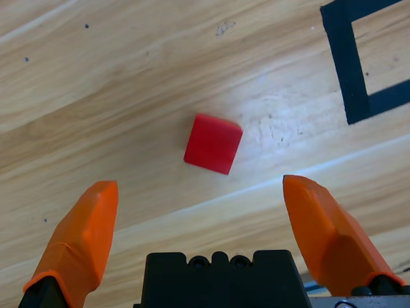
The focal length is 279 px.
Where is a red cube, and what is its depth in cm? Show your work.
Location: (213, 143)
Opposite edges: (190, 136), (237, 150)
Span in pixels = sqrt((237 - 190)^2 + (150 - 136)^2) = 49 px
Actual span ≈ 4.0 cm
Distance = focal length * actual span / span in pixels = 279 * 4.0 / 49 = 22.8 cm
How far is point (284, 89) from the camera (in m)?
0.247
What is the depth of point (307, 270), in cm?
29.8
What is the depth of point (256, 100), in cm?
25.1
